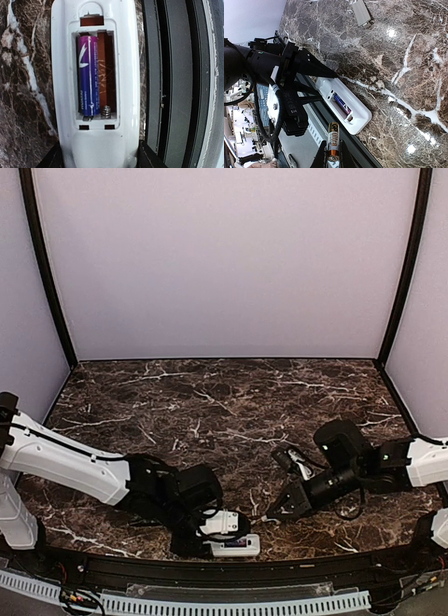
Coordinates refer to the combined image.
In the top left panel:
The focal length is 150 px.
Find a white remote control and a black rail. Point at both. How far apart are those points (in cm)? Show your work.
White remote control: at (96, 147), depth ≈ 7.5 cm
Black rail: at (166, 73), depth ≈ 9.8 cm
Offset in the image plane ≈ 6.4 cm
Depth offset = 9.8 - 7.5 = 2.3 cm
Straight-line distance = sqrt(offset in the image plane^2 + depth offset^2) = sqrt(6.4^2 + 2.3^2) = 6.8 cm
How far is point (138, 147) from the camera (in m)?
0.08
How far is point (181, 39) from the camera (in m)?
0.10
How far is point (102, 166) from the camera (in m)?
0.08
